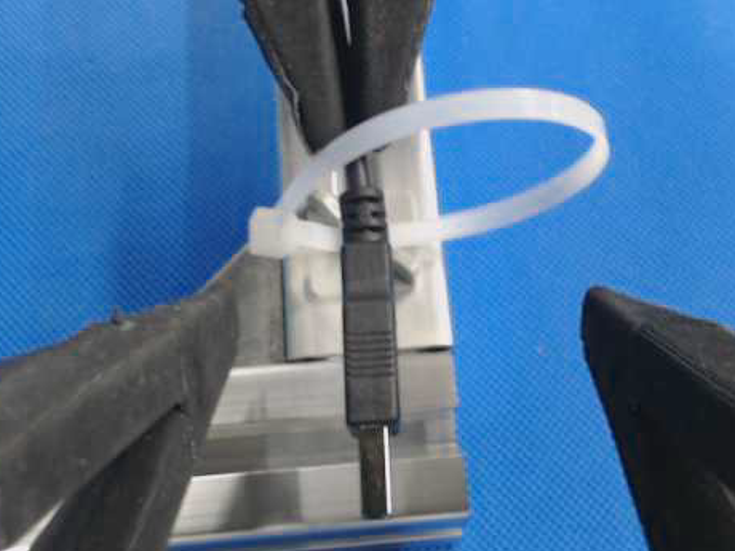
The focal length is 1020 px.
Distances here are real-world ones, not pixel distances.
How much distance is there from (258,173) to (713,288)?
3.90 inches

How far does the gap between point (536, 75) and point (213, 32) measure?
0.075 m

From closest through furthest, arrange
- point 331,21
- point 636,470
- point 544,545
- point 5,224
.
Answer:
point 636,470
point 331,21
point 544,545
point 5,224

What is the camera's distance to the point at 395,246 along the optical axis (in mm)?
177

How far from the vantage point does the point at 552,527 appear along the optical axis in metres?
0.189

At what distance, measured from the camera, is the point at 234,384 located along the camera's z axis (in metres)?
0.171

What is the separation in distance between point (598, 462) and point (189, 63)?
125 millimetres

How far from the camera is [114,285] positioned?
20.9cm

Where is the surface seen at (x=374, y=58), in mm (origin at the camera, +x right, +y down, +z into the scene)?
(1, -32, 149)

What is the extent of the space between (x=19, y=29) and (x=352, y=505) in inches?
5.55

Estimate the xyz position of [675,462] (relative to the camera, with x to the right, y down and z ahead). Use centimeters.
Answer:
(3.6, 2.2, 11.7)

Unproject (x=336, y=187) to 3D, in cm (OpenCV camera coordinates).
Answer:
(-0.5, -1.5, 17.8)

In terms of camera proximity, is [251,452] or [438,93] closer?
[251,452]

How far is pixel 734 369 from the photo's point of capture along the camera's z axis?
0.321 ft

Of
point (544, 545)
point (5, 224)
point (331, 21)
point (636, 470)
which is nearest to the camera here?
point (636, 470)

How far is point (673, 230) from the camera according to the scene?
215 millimetres

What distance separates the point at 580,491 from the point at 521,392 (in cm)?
2.2

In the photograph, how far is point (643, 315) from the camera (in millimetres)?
123

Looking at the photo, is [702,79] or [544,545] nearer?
[544,545]

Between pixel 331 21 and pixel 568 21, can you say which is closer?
pixel 331 21

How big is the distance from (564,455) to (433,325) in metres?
0.042

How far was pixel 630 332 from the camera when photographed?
4.74 inches

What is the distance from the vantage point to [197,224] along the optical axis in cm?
21.5
